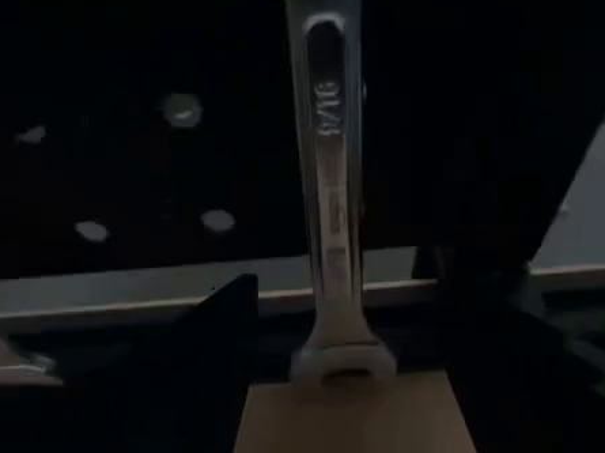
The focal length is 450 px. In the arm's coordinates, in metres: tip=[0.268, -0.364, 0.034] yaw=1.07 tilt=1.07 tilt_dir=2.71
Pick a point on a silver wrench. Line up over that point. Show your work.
Silver wrench: at (329, 208)
Going straight down, the gripper lands at: (348, 286)
Gap right in the picture ≈ -0.002 m
Gap up in the picture ≈ 0.000 m
Picture right, in the arm's axes = (cos(yaw), sin(yaw)) = (cos(1.07), sin(1.07)) = (0.480, 0.877)
Picture up, in the arm's axes = (-sin(yaw), cos(yaw)) = (-0.877, 0.480)
Move = gap right × picture right + gap up × picture up = -0.002 × (0.480, 0.877) + 0.000 × (-0.877, 0.480) = (-0.001, -0.002) m
Target = tip + move = (0.268, -0.364) + (-0.001, -0.002) = (0.267, -0.366) m
Distance to move = √((-0.001)² + (-0.002)²) = 0.002 m
Lined up before the move (within 0.02 m)? 0.002 < 0.02, so yes
